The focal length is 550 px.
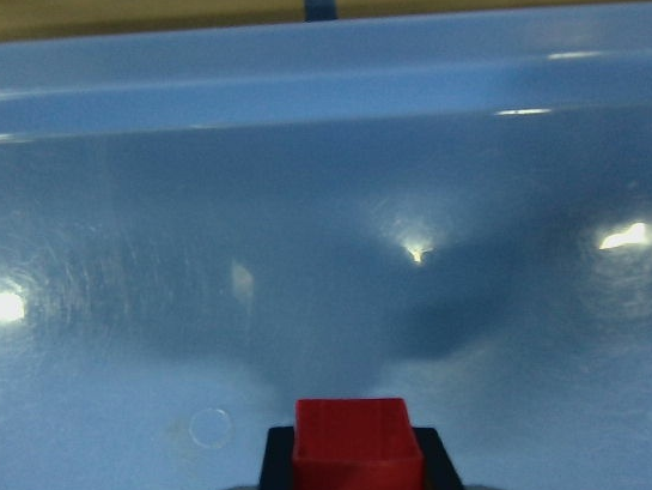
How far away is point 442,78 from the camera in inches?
6.68

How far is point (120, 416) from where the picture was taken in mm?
204

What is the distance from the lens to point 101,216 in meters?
0.189

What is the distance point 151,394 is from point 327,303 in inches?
2.91

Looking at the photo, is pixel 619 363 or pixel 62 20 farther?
pixel 619 363

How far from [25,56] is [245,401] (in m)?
0.134

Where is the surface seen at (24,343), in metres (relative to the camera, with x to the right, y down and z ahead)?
(-0.110, 0.036, 0.199)

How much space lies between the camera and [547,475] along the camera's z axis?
20.7 cm

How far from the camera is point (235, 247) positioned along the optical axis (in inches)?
7.51

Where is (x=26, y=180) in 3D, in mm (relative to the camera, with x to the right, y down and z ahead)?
(-102, -22, 187)

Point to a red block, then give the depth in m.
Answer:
(358,471), 0.132 m

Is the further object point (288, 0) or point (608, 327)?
point (608, 327)

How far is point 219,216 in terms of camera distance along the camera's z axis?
189 millimetres

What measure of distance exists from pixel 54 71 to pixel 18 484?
0.157 metres

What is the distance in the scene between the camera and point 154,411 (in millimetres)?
204

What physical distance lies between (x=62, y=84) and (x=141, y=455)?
13.5 cm

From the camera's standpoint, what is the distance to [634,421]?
20.2 centimetres
